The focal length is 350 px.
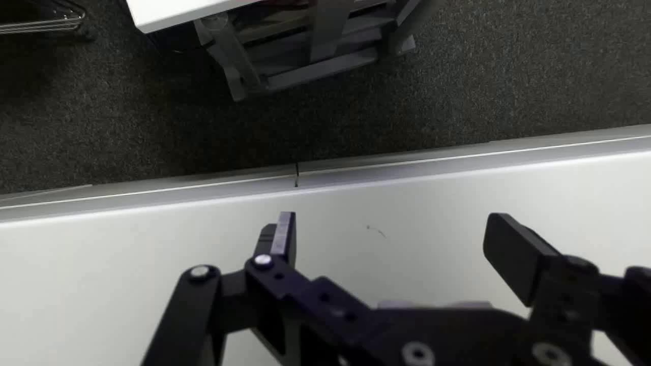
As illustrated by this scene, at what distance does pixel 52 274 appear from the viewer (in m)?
0.295

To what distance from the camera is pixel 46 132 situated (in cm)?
115.6

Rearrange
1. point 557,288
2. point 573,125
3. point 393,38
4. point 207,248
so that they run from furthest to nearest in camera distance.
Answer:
1. point 573,125
2. point 393,38
3. point 207,248
4. point 557,288

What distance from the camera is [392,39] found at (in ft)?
3.285

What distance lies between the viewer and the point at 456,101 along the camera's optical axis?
1.241 metres

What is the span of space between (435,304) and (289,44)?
3.138 ft

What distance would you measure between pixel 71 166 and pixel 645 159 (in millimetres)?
1417

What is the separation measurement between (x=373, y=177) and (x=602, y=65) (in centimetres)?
142.7

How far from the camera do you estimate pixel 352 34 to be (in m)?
1.104

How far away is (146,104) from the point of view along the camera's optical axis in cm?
116.8

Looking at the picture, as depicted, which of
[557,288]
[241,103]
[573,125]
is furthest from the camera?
[573,125]

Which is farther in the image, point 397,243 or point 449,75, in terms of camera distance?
point 449,75

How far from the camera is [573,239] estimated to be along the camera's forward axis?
320 millimetres

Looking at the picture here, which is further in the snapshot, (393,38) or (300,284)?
(393,38)

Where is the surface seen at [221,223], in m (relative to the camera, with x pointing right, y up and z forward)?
(-0.085, -0.035, 0.301)

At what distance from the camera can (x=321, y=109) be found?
120.8 cm

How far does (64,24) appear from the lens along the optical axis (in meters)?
1.088

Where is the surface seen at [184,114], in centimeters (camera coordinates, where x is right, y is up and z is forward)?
(-45.8, 23.0, 117.9)

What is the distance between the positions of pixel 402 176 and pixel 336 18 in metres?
0.587

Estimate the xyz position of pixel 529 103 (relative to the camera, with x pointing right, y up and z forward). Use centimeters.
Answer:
(75.6, 28.7, 126.1)

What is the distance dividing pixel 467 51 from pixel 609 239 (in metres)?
1.074

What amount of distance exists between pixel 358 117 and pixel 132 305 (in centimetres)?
102.1

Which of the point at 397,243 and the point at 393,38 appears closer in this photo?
the point at 397,243
